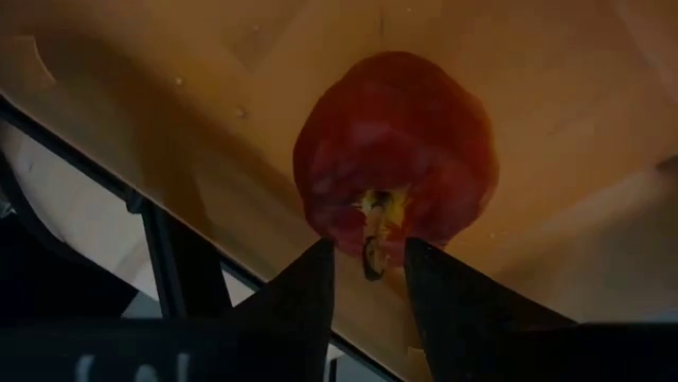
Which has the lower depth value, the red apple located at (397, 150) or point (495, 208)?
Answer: The red apple located at (397, 150) is closer to the camera.
